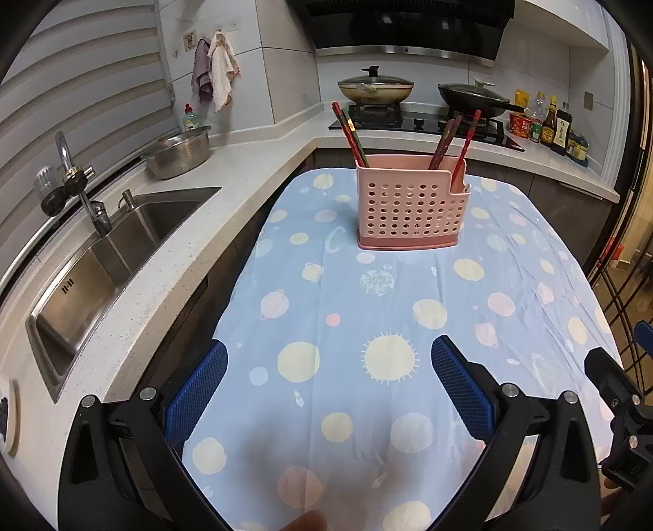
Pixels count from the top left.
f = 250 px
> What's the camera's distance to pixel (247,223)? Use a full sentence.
Looking through the camera, pixel (247,223) is about 50.8 centimeters away.
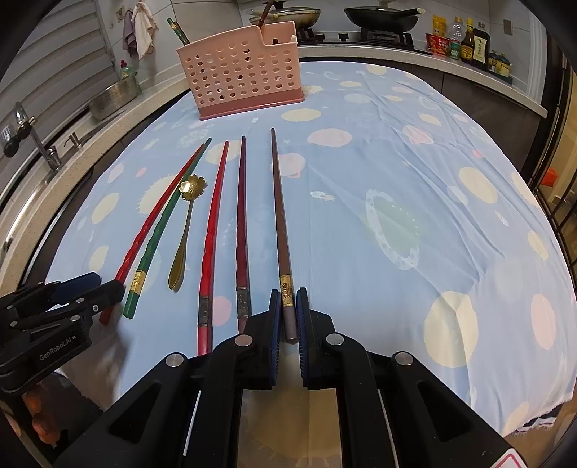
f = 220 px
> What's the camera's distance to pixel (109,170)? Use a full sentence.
Looking through the camera, pixel (109,170) is about 29.3 centimeters away.
